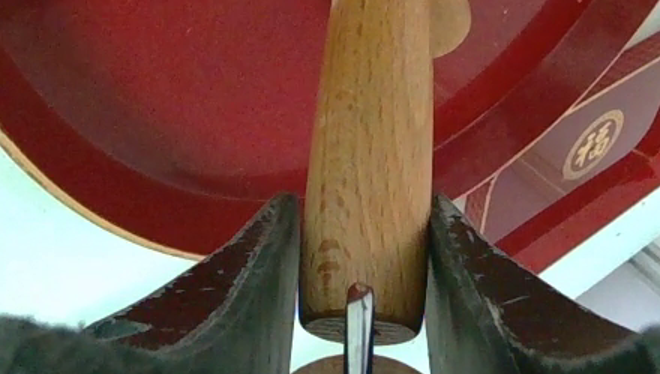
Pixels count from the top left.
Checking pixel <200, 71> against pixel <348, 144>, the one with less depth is pixel <348, 144>.
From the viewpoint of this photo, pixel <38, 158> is 6.3 in away.
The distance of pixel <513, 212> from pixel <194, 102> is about 10.5 in.
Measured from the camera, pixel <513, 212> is 16.2 in away.
